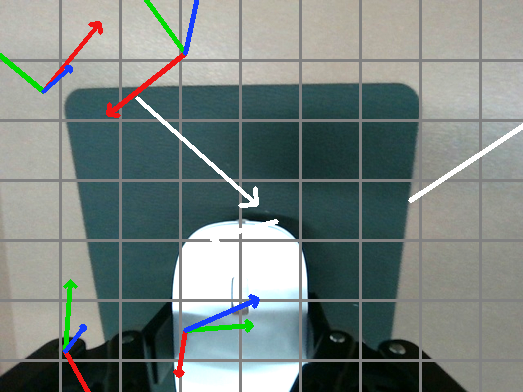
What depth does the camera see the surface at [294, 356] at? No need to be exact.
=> 13 centimeters
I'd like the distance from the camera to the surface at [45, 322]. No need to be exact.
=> 19 centimeters
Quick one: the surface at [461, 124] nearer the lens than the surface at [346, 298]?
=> yes
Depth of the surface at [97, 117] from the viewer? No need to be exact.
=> 15 centimeters
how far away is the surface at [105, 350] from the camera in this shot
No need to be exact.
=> 12 centimeters
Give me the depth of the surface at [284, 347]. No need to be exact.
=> 13 centimeters
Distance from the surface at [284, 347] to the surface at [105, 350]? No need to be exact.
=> 7 centimeters
